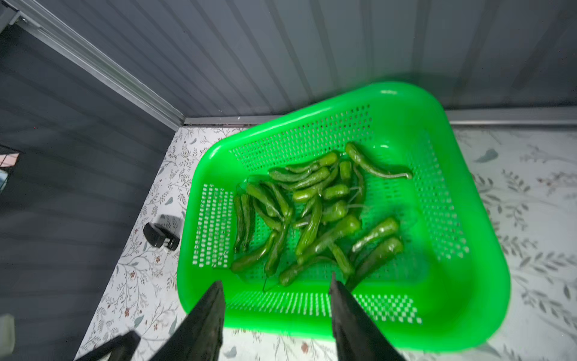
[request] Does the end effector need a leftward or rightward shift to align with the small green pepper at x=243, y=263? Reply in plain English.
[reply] The lateral correction needed for the small green pepper at x=243, y=263 is to the left.
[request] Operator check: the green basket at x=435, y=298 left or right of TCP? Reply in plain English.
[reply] For alignment with the green basket at x=435, y=298, the direction of travel is right.
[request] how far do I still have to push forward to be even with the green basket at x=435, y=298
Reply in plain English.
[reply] For the fingertips to be even with the green basket at x=435, y=298, the arm must advance 7.2 cm.
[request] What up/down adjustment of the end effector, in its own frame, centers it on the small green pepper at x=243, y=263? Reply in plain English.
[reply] In the gripper's frame, the vertical correction needed to align with the small green pepper at x=243, y=263 is 19.3 cm down.
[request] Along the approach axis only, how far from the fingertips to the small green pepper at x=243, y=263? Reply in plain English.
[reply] Along the gripper's pointing direction, the small green pepper at x=243, y=263 lies ahead of the fingertips by 18.7 cm.
